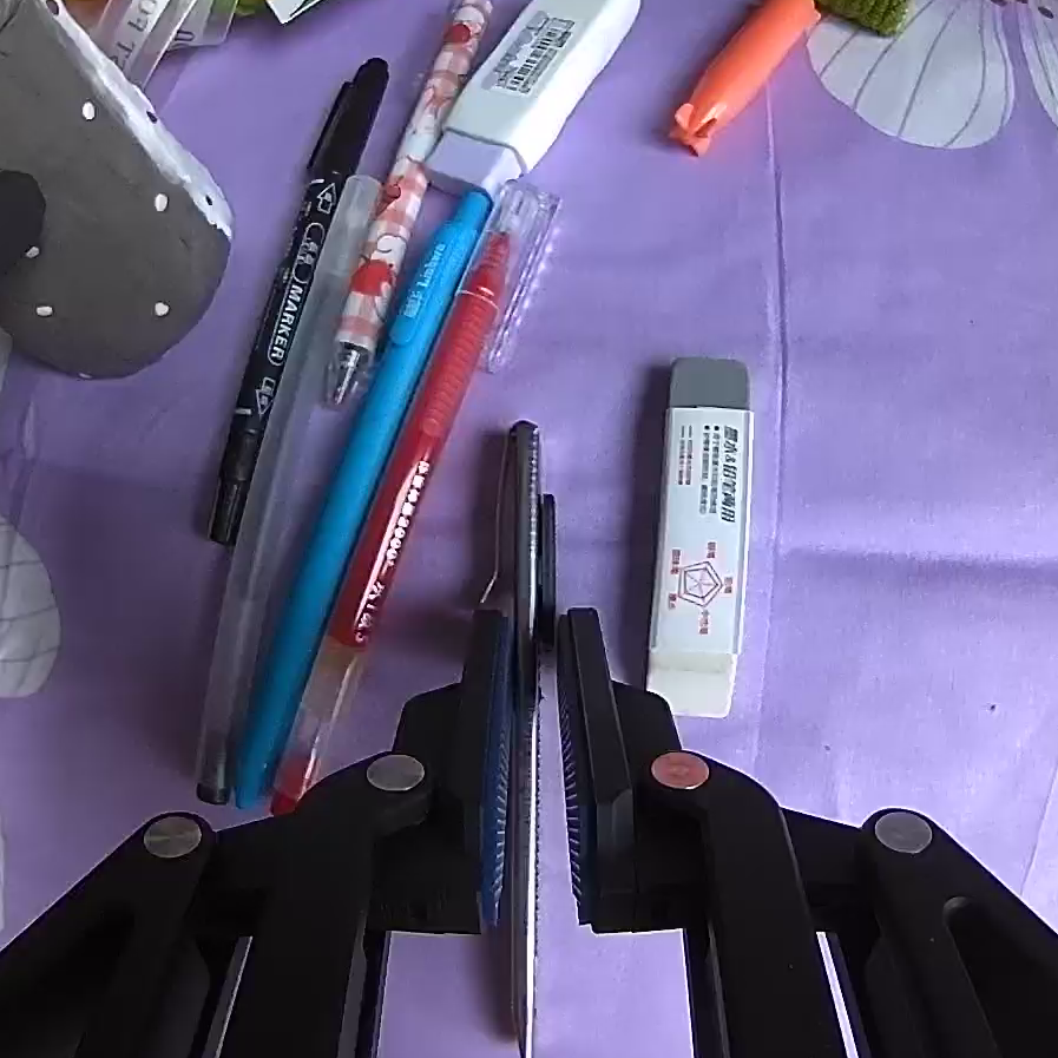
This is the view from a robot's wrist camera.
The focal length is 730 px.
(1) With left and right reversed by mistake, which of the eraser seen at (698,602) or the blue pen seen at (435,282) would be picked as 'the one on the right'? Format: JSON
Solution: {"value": "the blue pen"}
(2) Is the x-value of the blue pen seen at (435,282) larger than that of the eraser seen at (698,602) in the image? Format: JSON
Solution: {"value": "no"}
